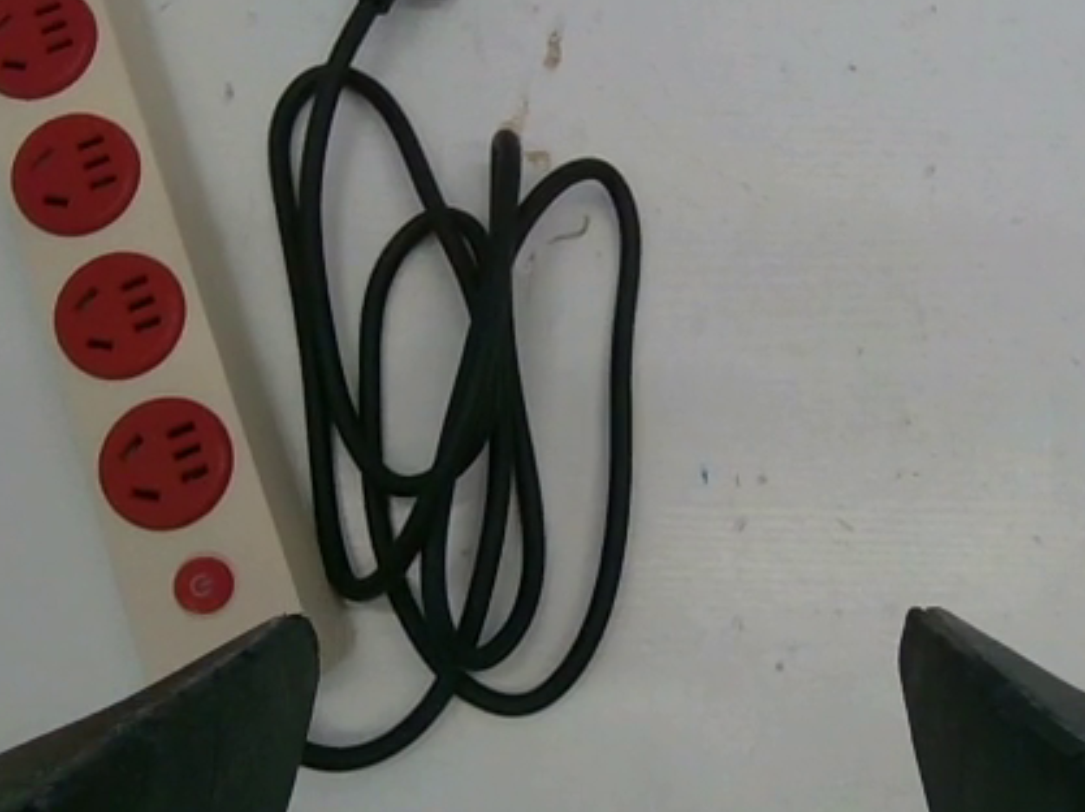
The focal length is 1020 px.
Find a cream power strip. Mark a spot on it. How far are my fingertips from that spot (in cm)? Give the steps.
Where the fingertips would meet: pixel (611, 629), depth ≈ 14.8 cm
Cream power strip: pixel (196, 550), depth ≈ 27.0 cm
Forward = object depth - fingertip depth = 27.0 - 14.8 = 12.2 cm
Right of the fingertips ≈ -11.8 cm
Down from the fingertips ≈ -0.1 cm
Straight-line distance = sqrt(forward^2 + right^2 + down^2) = sqrt(12.2^2 + (-11.8)^2 + (-0.1)^2) = 17.0 cm
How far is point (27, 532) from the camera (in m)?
0.30
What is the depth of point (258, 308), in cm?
31.6
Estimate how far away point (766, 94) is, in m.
0.35
